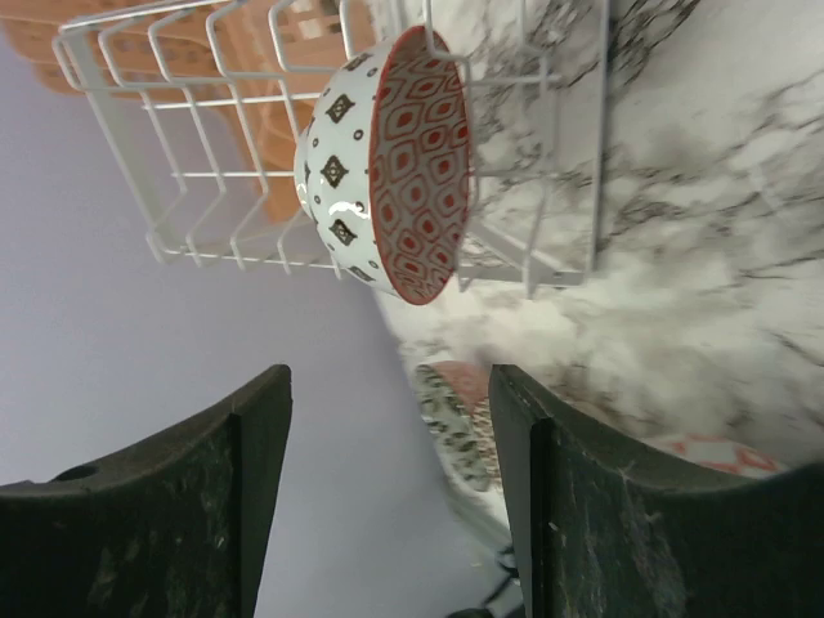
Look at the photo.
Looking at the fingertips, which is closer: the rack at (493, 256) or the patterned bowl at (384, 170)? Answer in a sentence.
Of the two candidates, the rack and the patterned bowl at (384, 170), the one nearest the TCP is the patterned bowl.
